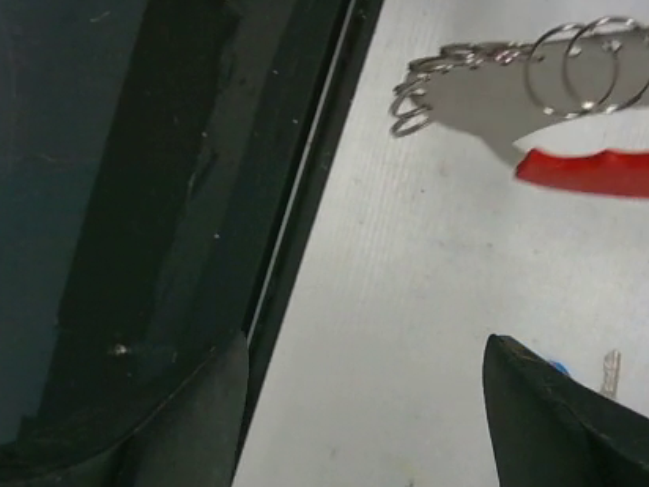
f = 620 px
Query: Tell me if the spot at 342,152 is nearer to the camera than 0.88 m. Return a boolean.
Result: True
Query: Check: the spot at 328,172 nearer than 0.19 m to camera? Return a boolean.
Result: False
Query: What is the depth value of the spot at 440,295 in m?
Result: 0.362 m
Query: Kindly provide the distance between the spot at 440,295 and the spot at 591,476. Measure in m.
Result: 0.292 m
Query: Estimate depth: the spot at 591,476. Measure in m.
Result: 0.072 m
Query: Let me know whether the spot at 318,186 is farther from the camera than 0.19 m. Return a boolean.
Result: True
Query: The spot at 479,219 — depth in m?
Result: 0.358 m
